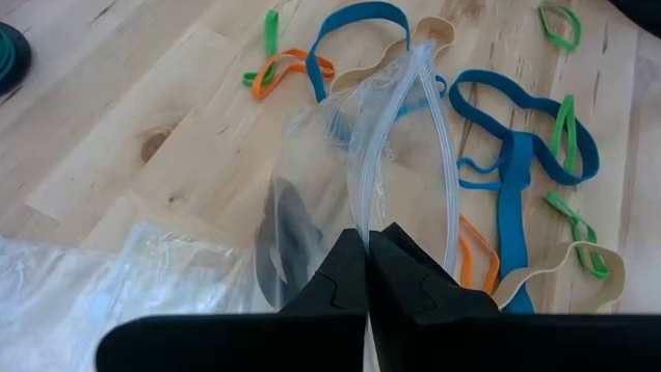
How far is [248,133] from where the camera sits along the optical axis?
0.249 meters

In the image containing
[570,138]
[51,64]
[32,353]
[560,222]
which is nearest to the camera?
[32,353]

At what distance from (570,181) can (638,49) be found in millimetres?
234

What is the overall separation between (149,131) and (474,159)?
252 mm

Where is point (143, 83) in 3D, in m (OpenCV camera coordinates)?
(-0.137, -0.075, 0.248)

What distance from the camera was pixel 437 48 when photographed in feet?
1.037

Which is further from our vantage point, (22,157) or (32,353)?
(22,157)

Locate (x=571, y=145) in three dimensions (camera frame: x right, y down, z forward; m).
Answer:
(0.217, -0.036, 0.299)

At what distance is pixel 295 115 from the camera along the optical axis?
0.261 metres

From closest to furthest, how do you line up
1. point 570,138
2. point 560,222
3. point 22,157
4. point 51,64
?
1. point 22,157
2. point 51,64
3. point 560,222
4. point 570,138

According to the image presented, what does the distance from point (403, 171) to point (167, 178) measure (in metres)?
0.170

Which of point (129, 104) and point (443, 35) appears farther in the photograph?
point (443, 35)

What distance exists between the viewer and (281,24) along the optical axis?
292 millimetres

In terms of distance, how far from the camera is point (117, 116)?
0.235 meters

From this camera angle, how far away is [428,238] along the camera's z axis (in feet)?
0.807

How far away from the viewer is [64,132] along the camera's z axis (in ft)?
0.736

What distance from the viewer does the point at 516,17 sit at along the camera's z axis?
14.12 inches

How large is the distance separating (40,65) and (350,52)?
232 millimetres

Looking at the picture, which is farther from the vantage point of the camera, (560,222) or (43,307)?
(560,222)

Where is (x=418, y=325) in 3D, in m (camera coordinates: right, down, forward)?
(0.015, 0.024, 0.056)

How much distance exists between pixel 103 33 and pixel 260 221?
0.624 ft

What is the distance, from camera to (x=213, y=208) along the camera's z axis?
0.225m

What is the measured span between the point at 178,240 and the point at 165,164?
54mm
